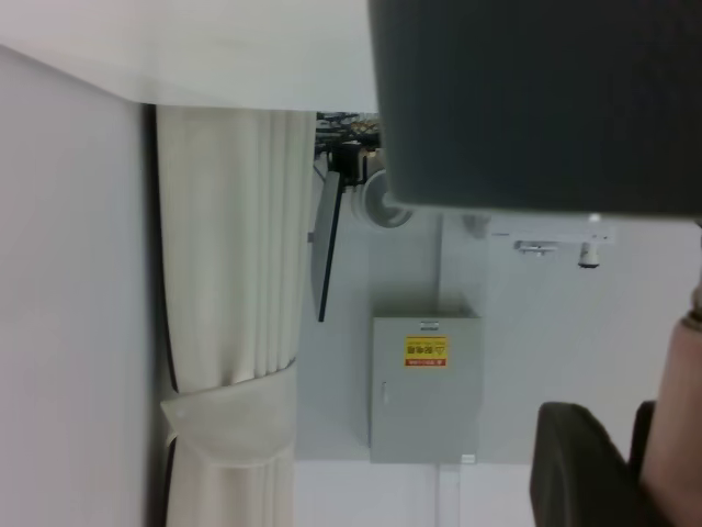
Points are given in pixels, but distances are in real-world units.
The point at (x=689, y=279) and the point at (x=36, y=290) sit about 2.71 m from each other.
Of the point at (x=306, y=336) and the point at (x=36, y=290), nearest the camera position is the point at (x=36, y=290).
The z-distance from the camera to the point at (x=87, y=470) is 0.58 m.
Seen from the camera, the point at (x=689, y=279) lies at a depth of 2.67 m.
